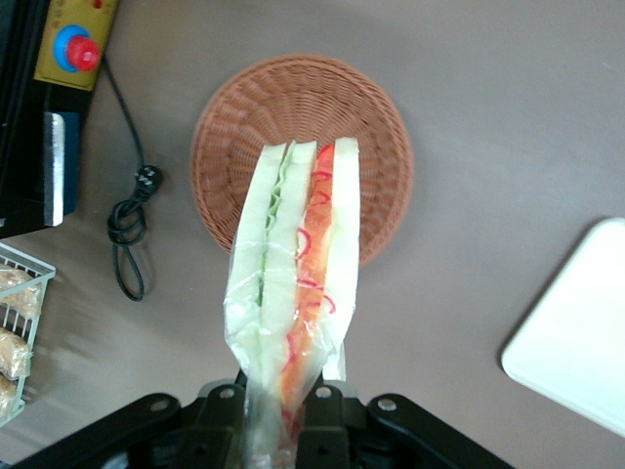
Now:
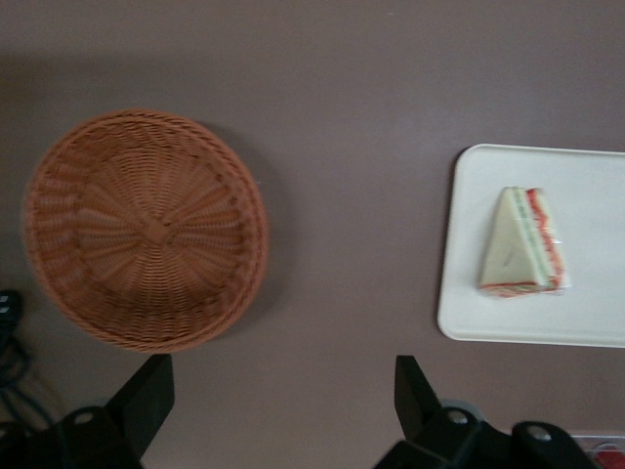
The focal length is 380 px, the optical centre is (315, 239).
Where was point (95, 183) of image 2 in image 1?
[268, 108]
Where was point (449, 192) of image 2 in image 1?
[571, 250]
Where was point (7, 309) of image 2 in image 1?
[150, 183]
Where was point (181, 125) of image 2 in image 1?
[373, 92]
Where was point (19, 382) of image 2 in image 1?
[131, 245]
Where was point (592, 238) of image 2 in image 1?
out of view
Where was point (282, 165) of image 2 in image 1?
[434, 162]
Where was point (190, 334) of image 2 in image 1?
hidden
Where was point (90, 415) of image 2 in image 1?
on the gripper
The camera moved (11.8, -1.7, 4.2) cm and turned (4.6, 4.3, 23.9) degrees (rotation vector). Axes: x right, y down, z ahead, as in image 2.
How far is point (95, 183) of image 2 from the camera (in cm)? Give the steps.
Match in image 1: (268, 108)
Lens distortion: small
Without the rotation = (268, 108) rotated by (-4.6, -4.3, -23.9) degrees = (198, 174)
Shift in x = 198 - 95 = 103 px
Pixels from centre = 198 - 315 = -117 px
Depth = (focal length · move right - pixels from centre · move ahead) / shift = (380 · 11.8 - (-117) · 4.2) / 103 = (4484 - (-491.4)) / 103 = 4975.4 / 103 = 48.3 cm
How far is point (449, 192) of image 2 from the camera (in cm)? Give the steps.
Match in image 1: (571, 250)
Lens distortion: small
Without the rotation = (571, 250) rotated by (-4.6, -4.3, -23.9) degrees = (521, 185)
Shift in x = 521 - 449 = 72 px
Pixels from centre = 521 - 315 = 206 px
Depth = (focal length · move right - pixels from centre · move ahead) / shift = (380 · 11.8 - 206 · 4.2) / 72 = (4484 - 865.2) / 72 = 3618.8 / 72 = 50.3 cm
